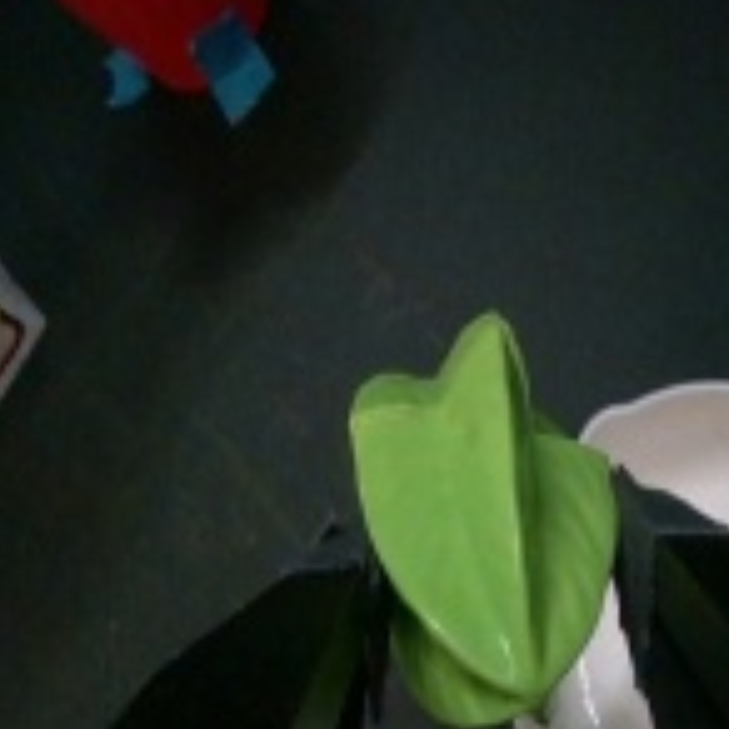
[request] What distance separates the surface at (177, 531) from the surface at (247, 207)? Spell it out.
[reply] Ten centimetres
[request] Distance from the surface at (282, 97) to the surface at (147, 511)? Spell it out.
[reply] Fourteen centimetres
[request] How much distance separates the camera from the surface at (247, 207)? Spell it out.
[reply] Thirty-three centimetres
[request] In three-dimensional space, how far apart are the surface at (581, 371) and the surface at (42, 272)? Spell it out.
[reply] Twenty-three centimetres
